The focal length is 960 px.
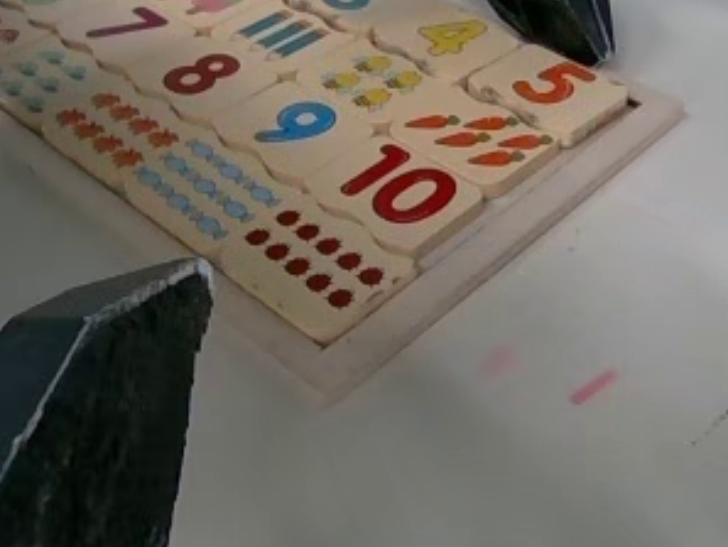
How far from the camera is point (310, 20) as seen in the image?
0.28 metres

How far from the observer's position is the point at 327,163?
9.06 inches

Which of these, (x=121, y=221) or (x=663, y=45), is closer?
(x=121, y=221)

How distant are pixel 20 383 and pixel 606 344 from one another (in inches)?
5.47

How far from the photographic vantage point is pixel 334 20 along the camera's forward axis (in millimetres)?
279

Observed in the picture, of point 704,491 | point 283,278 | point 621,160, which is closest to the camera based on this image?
point 704,491

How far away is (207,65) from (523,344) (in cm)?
12.8

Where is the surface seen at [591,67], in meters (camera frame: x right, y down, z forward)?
(0.063, -0.057, 0.257)

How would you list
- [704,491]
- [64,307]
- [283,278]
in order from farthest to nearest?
[283,278], [704,491], [64,307]

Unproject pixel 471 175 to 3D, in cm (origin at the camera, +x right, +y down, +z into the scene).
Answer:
(2.6, -2.3, 22.4)

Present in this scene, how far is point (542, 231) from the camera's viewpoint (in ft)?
0.70

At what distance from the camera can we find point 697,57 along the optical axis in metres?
0.26

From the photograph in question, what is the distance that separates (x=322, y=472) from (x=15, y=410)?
109 millimetres

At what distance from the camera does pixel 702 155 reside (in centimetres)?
22.9

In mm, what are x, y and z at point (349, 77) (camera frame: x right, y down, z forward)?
(-4, -53, 257)

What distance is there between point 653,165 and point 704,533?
10.0 cm

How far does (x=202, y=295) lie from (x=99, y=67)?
0.18 meters

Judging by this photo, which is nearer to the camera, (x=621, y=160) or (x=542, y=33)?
(x=621, y=160)

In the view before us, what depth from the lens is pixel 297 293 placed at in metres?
0.20

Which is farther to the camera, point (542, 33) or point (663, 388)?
point (542, 33)

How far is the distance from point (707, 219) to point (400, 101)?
0.274 ft

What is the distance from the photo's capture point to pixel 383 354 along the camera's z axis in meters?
0.19

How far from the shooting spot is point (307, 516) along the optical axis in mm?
167
